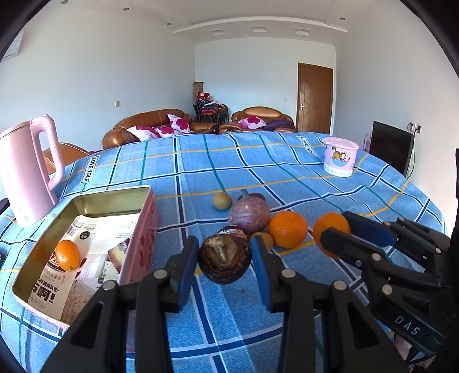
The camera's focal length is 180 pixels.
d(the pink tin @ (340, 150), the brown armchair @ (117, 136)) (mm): 2443
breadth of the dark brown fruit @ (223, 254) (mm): 37
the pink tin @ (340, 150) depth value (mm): 341
